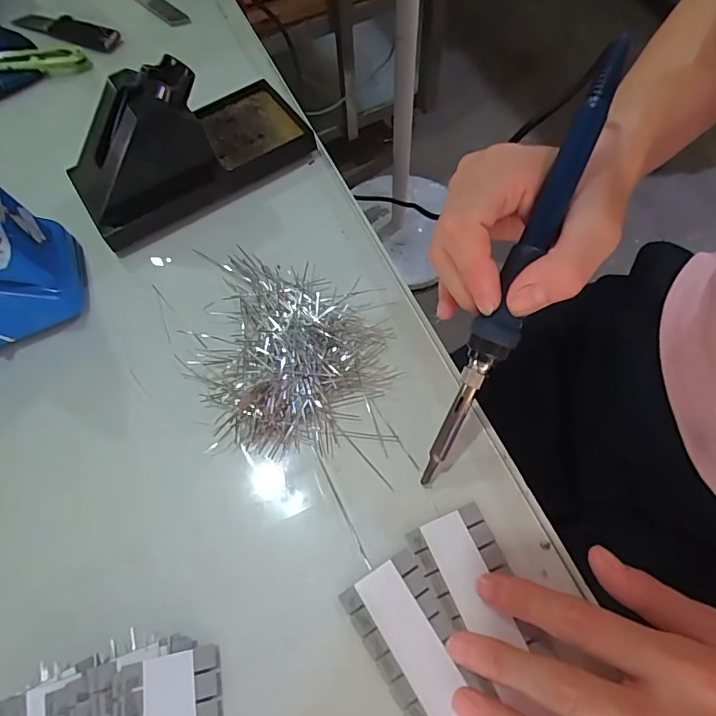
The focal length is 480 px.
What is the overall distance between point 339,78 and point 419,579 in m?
1.36

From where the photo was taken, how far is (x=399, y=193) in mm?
1288

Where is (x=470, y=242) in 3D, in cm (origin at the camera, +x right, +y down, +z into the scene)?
(4.8, -4.9, 20.6)

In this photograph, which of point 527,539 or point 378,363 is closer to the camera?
point 527,539

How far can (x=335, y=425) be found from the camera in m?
0.27

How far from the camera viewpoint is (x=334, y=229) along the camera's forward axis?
325mm

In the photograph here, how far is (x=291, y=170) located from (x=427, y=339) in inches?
6.48

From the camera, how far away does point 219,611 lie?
23.0cm

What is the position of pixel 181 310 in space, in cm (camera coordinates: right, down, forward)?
(-11.0, -2.9, 30.1)

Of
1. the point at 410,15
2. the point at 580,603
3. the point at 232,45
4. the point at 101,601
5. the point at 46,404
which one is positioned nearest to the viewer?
the point at 580,603

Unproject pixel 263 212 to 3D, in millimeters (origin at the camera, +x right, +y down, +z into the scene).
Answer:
(-65, -100, 334)

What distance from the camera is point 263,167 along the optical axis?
0.34m

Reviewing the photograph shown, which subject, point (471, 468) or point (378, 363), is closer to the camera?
point (471, 468)

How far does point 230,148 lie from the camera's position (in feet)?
1.13

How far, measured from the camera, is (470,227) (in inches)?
8.03

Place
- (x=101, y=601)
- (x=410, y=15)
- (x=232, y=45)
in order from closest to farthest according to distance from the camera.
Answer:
(x=101, y=601), (x=232, y=45), (x=410, y=15)

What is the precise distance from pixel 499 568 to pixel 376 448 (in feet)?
0.27

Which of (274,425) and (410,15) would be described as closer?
(274,425)

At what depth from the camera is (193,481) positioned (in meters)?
0.26

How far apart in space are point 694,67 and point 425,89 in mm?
1311

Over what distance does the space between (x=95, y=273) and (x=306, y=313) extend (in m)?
0.15

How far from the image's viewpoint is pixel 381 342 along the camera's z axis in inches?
11.32

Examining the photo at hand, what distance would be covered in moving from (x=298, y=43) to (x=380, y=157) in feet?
1.42
